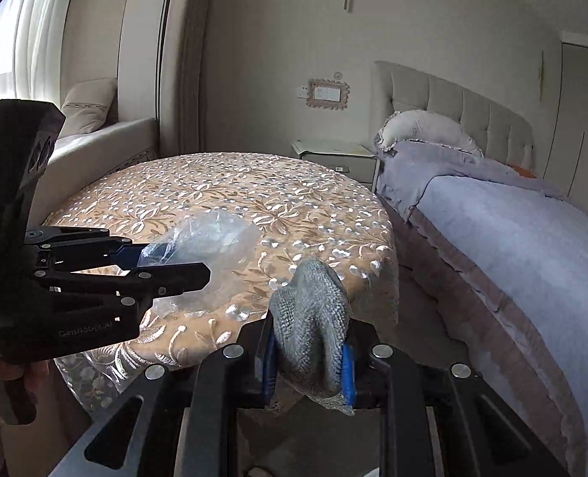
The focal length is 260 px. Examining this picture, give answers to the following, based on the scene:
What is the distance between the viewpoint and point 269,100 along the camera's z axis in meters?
1.48

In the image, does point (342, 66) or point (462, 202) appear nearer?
point (462, 202)

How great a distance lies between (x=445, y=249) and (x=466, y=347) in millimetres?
409

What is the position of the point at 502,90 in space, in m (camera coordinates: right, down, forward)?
(1.847, -1.348, 1.469)

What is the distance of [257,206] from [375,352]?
16.40 inches

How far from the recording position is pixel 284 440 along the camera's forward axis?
542 millimetres

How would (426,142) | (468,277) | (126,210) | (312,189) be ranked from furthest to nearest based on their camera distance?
(426,142), (468,277), (312,189), (126,210)

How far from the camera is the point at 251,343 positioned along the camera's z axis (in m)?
0.09

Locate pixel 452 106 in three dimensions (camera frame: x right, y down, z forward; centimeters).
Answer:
(116.4, -98.9, 148.3)

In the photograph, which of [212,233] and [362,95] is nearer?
[212,233]

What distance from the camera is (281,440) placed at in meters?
0.54

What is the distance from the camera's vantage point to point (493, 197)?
32.40 inches

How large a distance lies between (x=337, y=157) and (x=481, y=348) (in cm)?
116.6

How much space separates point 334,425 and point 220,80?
1776mm

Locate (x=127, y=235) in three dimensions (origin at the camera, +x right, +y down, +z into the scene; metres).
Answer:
(-0.269, -0.005, 0.358)

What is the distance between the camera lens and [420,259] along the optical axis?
108.4 cm

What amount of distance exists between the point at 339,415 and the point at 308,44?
1.86 meters

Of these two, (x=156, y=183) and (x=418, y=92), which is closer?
(x=156, y=183)

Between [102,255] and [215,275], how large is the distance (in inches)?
3.27

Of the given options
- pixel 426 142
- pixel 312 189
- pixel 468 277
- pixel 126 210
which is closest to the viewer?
pixel 126 210

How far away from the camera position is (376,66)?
1.36 meters

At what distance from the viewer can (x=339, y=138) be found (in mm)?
1658

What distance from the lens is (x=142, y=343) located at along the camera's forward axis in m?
0.20
